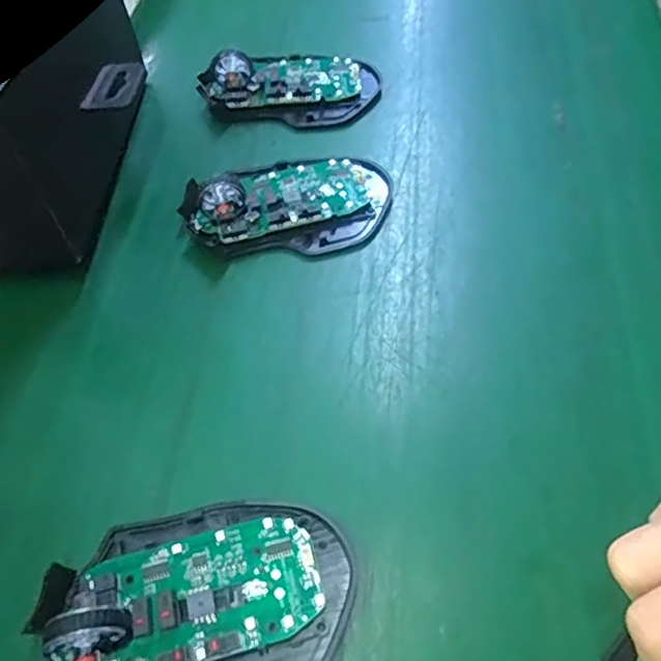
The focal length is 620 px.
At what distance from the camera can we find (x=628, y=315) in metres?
0.306

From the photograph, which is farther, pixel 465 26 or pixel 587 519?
pixel 465 26

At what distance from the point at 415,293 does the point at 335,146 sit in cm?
13.0

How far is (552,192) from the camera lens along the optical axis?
1.183ft

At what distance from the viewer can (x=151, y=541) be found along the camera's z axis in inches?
9.75

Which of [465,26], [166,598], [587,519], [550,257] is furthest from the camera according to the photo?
[465,26]

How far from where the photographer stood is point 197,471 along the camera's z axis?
0.268 m

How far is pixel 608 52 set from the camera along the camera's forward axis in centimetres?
43.9

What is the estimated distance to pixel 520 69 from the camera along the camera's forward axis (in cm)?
42.9

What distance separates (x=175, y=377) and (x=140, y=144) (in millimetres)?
185

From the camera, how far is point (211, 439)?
0.916 ft

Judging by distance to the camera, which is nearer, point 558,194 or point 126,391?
point 126,391

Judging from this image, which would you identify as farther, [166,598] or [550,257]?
[550,257]

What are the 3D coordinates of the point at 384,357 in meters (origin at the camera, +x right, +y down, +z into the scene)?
(0.026, 0.013, 0.300)

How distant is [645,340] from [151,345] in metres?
0.243

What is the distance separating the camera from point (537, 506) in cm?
25.8

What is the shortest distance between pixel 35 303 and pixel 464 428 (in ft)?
0.764

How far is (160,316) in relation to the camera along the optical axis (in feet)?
1.056

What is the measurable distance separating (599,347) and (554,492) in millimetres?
78

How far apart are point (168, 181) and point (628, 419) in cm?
28.5

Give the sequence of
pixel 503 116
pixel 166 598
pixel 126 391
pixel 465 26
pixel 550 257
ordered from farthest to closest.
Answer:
pixel 465 26 → pixel 503 116 → pixel 550 257 → pixel 126 391 → pixel 166 598

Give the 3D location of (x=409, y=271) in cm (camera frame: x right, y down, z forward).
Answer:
(4.2, -3.1, 32.9)

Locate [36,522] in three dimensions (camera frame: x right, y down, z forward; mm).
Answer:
(-123, 81, 259)
